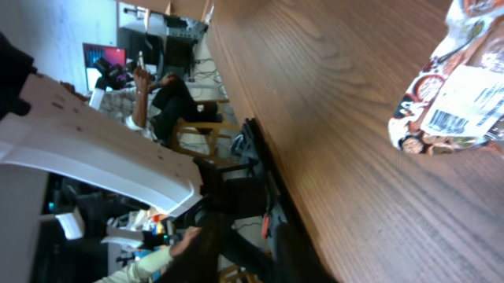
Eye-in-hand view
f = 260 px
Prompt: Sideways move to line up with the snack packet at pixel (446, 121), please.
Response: right: 13.2 cm

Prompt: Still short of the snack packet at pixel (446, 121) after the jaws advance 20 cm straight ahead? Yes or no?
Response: no

